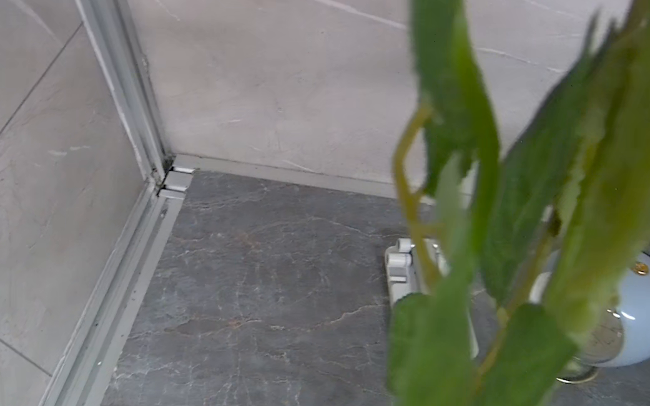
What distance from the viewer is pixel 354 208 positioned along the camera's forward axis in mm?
485

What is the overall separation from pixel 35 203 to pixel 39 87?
0.314 ft

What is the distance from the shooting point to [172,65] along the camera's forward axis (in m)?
0.45

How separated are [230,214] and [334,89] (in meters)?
0.17

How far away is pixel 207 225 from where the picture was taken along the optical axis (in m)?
0.46

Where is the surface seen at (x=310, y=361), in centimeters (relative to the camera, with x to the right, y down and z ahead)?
(-1.4, 13.5, 37.9)

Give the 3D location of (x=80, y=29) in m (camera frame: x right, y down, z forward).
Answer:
(-0.233, -0.158, 0.375)

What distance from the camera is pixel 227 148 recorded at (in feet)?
1.70

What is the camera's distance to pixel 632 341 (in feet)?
1.13

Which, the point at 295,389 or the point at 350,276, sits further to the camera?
the point at 350,276

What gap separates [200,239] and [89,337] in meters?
0.15

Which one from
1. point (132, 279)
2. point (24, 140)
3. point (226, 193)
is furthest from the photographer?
point (226, 193)

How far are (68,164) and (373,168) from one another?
0.33 m

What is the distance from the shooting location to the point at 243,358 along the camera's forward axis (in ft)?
1.23

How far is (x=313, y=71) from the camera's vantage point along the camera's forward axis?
435mm

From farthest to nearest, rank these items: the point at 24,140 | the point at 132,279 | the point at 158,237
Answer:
the point at 158,237, the point at 132,279, the point at 24,140

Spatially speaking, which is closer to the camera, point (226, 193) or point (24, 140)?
point (24, 140)

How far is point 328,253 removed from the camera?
1.473ft

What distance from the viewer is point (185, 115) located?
49.1 cm

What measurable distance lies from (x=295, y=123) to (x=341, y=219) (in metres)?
0.11

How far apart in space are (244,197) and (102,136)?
17.2 centimetres

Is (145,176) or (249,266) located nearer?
(249,266)

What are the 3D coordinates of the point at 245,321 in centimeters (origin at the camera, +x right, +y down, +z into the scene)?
(-7.8, 10.8, 39.6)
